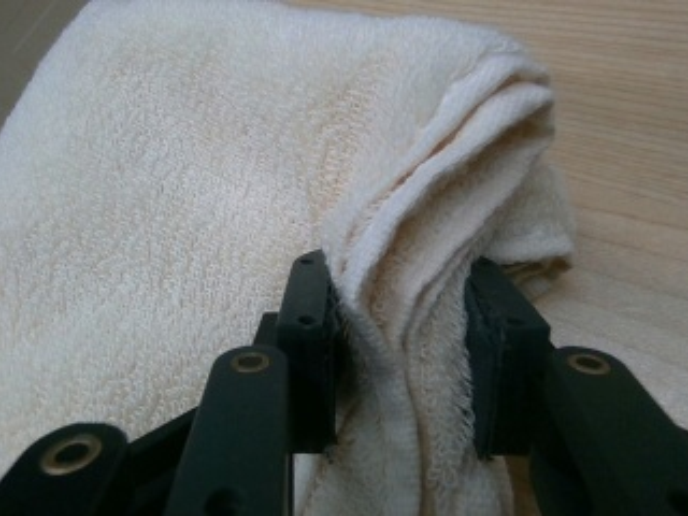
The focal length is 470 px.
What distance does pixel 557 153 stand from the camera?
12.6cm

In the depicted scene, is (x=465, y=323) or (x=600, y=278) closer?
(x=465, y=323)

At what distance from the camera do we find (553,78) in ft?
0.447

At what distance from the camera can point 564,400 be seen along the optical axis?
0.062 m

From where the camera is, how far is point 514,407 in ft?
0.247

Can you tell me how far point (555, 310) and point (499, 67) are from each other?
5.8 cm

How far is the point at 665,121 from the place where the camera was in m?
0.118

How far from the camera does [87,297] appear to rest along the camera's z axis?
4.81 inches

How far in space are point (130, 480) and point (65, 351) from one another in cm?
7.3

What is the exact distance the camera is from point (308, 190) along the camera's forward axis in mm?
104

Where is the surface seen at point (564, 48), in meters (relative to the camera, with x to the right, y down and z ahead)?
(0.066, -0.063, 0.139)

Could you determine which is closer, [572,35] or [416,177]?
[416,177]

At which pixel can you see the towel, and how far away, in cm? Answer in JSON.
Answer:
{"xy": [142, 183], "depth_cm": 12.9}

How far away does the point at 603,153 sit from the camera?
12.1 centimetres

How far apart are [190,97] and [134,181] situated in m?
0.028

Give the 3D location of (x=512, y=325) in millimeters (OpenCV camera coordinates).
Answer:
(26, 11, 73)

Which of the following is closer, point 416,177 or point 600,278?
point 416,177

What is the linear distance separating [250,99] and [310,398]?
78 millimetres
